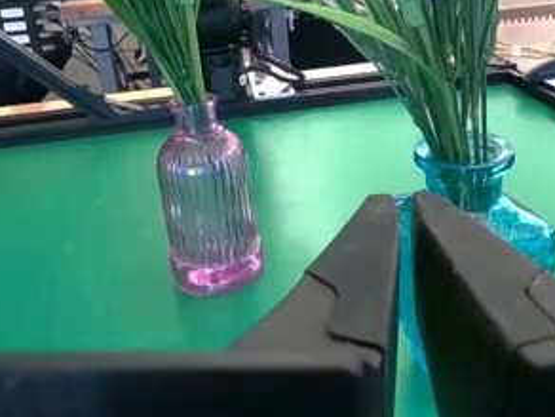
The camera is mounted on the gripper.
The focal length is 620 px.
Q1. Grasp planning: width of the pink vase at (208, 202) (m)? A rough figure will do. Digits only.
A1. 0.06

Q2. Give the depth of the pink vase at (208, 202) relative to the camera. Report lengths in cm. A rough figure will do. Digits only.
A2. 38

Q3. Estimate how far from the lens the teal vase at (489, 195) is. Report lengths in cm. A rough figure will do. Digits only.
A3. 27

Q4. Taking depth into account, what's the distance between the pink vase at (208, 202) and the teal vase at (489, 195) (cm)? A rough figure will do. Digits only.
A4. 18

